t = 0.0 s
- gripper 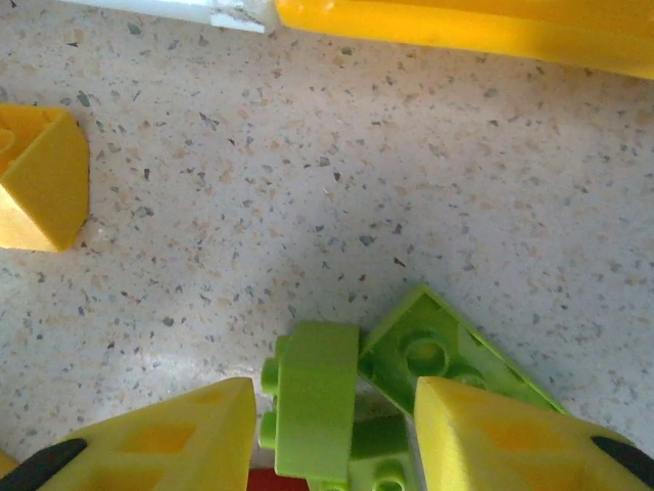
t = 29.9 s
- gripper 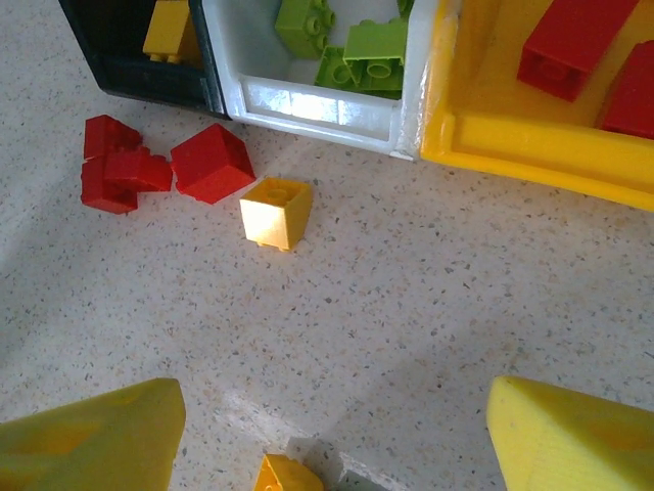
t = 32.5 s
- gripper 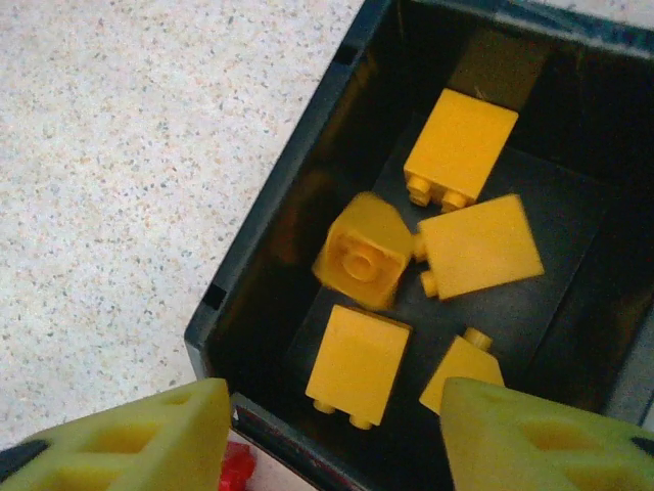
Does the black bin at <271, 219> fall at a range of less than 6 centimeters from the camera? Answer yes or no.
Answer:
no
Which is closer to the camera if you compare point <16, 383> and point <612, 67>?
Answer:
Point <612, 67> is closer.
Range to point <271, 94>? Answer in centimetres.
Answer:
About 22.9 centimeters.
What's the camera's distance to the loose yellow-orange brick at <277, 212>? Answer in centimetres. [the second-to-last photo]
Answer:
About 22.6 centimeters from the camera.
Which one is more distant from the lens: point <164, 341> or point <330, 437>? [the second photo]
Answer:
Point <164, 341> sits farther back.
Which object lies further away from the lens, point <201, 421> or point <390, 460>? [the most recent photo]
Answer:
Farther: point <390, 460>
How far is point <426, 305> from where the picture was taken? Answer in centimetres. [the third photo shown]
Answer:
18.4 centimeters.
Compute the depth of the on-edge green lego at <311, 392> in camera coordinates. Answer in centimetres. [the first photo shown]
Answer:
It's about 9.8 centimeters away.
